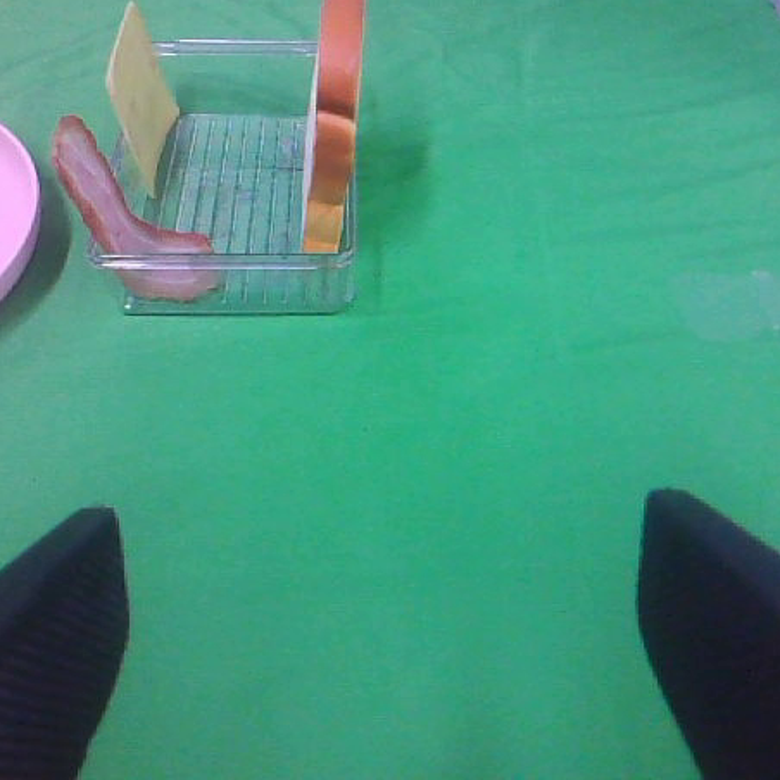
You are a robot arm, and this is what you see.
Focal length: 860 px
fingertip-to-bacon strip at (x=83, y=168) distance (cm)	35.2
